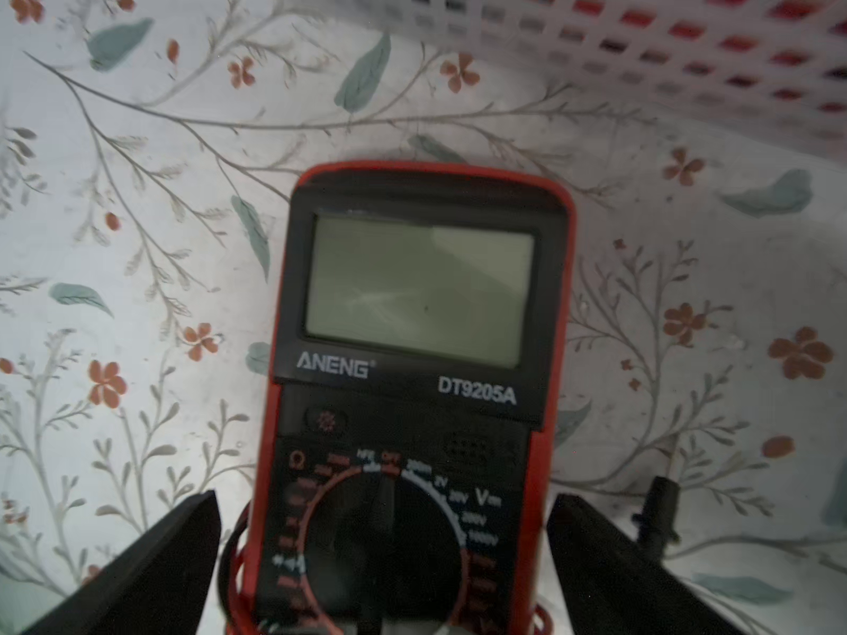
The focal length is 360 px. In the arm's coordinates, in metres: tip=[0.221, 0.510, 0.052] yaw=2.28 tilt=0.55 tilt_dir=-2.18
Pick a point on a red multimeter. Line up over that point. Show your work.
Red multimeter: at (408, 433)
Where the gripper would land: (391, 510)
Offset right in the image ≈ 0.005 m
Offset up in the image ≈ 0.020 m
Image right, in the arm's axes = (cos(yaw), sin(yaw)) = (cos(2.28), sin(2.28)) = (-0.651, 0.759)
Image up, in the arm's axes = (-sin(yaw), cos(yaw)) = (-0.759, -0.651)
Move = offset right × image right + offset up × image up = 0.005 × (-0.651, 0.759) + 0.020 × (-0.759, -0.651) = (-0.018, -0.009) m
Target = tip + move = (0.221, 0.510) + (-0.018, -0.009) = (0.203, 0.501) m
Length of the move = √((-0.018)² + (-0.009)²) = 0.02012 m
Lined up already (within 0.02 m)? 0.02012 ≥ 0.02, so no
